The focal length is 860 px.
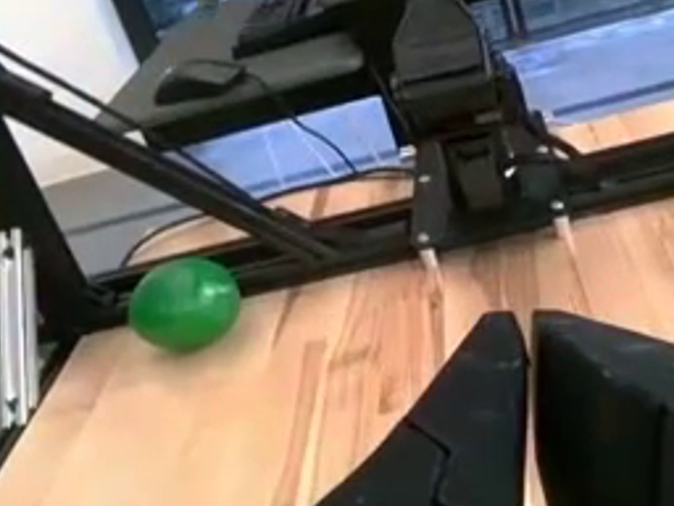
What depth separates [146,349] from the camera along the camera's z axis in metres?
0.691

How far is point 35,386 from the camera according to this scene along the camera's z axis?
2.248 feet

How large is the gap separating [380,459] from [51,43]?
3707 mm

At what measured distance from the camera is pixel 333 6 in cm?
99.8

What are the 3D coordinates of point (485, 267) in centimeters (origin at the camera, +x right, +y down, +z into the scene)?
(11.3, 1.1, 63.2)

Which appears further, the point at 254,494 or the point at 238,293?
the point at 238,293

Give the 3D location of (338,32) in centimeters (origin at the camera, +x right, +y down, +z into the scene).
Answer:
(0.5, -28.6, 110.2)

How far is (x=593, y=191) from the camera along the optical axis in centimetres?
65.2

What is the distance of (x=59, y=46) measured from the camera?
3520 millimetres

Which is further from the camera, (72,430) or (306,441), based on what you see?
(72,430)

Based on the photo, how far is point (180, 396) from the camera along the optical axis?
620 millimetres

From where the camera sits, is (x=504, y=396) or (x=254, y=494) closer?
(x=504, y=396)

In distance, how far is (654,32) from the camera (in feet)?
10.702

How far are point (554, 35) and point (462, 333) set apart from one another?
3155mm

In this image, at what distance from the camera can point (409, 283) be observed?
646 millimetres

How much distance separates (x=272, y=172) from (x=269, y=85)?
121 millimetres

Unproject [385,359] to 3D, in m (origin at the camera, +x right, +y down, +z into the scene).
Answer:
(0.035, 0.070, 0.574)

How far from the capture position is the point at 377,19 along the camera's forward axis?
97.3 centimetres

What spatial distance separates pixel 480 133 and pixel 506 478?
0.603 m

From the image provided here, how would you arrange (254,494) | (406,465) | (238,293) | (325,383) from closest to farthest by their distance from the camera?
(406,465), (254,494), (325,383), (238,293)

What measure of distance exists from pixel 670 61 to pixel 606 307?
2.739 m

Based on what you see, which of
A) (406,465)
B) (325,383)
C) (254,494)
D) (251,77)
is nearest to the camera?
(406,465)

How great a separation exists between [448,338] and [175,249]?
353mm
